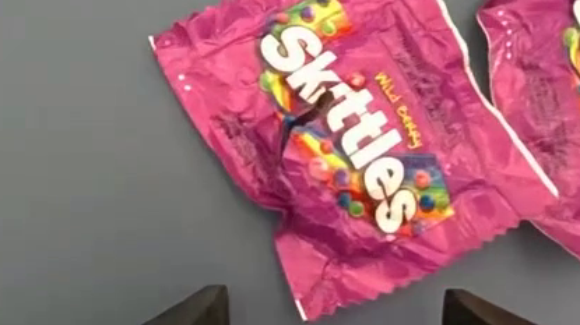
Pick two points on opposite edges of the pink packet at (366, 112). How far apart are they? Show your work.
Real size ≈ 6.2 cm
Opposite edges: (238, 185), (466, 56)
Apparent size = √((466 - 238)² + (185 - 56)²) = 262 px
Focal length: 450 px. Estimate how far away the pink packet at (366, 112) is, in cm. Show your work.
Depth = focal length · real size / apparent size = 450 · 6.2 / 262 = 10.6 cm
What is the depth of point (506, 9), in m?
0.112
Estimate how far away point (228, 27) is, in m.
0.102
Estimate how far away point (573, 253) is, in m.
0.109
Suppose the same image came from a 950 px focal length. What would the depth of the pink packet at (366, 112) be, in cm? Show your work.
Depth = focal length · real size / apparent size = 950 · 6.2 / 262 = 22.5 cm
